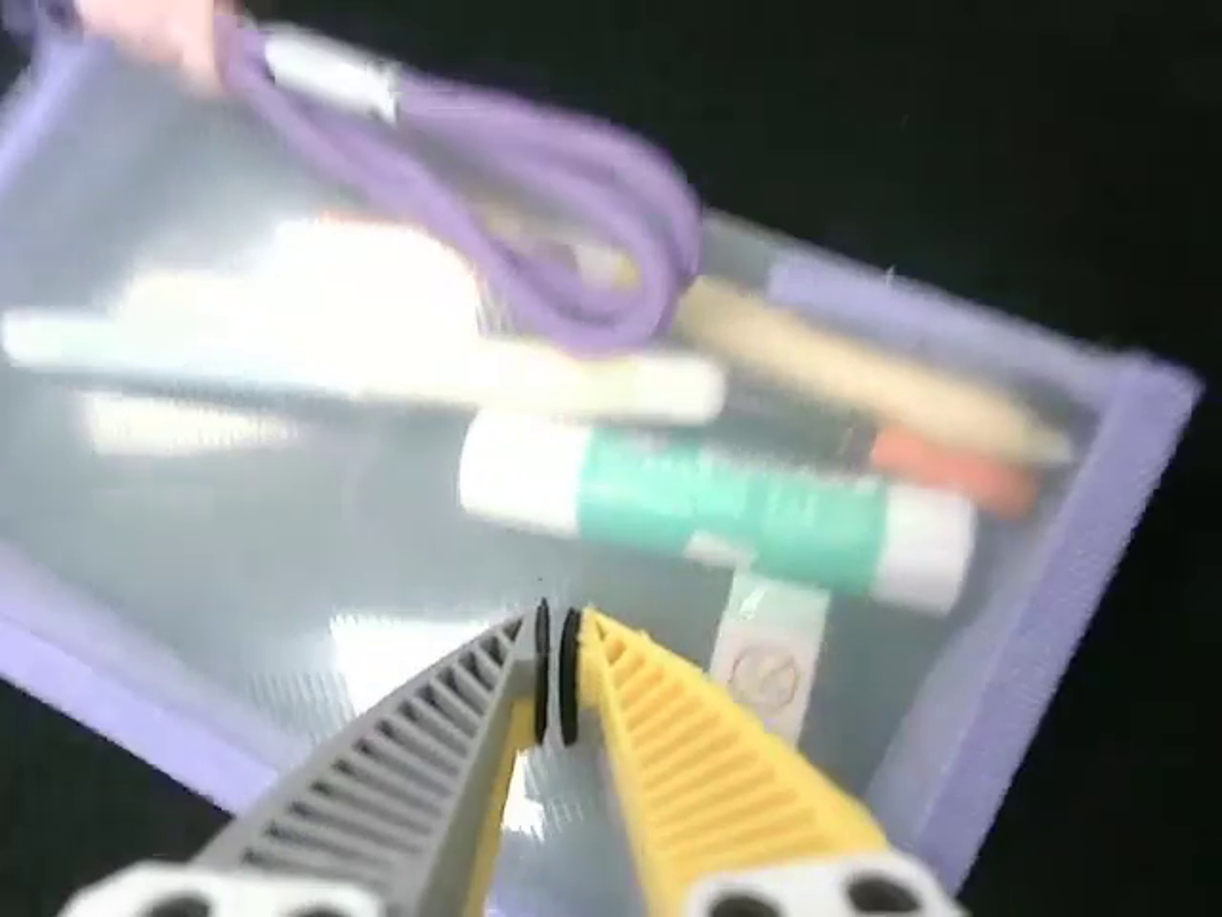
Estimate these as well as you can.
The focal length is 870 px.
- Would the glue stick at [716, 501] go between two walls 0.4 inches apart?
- No.
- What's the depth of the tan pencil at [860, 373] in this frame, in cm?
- 16.6 centimetres.
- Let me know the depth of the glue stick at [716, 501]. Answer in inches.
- 6.5 inches.
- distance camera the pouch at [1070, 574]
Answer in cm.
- 14.8 centimetres.
